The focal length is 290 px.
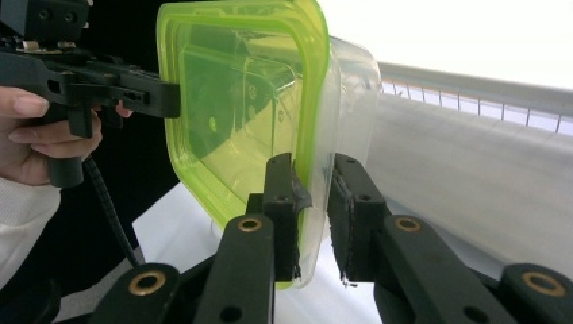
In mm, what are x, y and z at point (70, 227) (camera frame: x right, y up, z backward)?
(-881, -270, -1194)

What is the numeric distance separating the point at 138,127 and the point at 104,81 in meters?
1.094

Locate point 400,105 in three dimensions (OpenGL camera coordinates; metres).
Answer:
(0.171, 0.083, -0.438)

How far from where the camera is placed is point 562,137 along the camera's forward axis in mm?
303

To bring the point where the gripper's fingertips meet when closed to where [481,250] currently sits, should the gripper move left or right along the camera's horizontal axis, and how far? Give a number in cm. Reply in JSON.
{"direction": "right", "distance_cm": 17.8}

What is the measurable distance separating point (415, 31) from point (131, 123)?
106.4 cm

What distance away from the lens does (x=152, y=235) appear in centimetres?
51.4

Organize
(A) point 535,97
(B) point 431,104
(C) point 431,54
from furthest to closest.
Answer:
(C) point 431,54, (B) point 431,104, (A) point 535,97

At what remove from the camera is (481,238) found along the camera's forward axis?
27.6 cm

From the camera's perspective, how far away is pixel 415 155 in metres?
0.369

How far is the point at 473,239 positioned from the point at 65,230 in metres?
1.425

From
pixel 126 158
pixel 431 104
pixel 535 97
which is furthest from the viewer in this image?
pixel 126 158

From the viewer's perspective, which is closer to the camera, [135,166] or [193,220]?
[193,220]

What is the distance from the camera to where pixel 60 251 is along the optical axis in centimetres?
122.0

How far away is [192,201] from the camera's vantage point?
0.525m

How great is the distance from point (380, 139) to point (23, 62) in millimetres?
378

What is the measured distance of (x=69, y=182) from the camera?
0.860ft

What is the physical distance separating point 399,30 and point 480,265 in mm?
398

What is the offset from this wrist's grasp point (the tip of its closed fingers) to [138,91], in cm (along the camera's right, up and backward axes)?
(-10.4, 5.2, -7.6)

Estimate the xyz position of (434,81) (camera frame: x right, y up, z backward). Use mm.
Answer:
(210, 114, -414)

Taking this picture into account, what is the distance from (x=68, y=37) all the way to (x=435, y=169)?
38.5 centimetres

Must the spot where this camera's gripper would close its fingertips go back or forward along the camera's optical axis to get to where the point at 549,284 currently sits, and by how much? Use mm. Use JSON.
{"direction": "back", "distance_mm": 60}

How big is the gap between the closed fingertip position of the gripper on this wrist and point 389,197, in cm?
26.6

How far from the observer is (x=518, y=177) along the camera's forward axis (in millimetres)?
297

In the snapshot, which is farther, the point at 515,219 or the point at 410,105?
the point at 410,105

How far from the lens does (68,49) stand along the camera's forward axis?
0.769 feet

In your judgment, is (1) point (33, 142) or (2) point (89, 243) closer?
(1) point (33, 142)
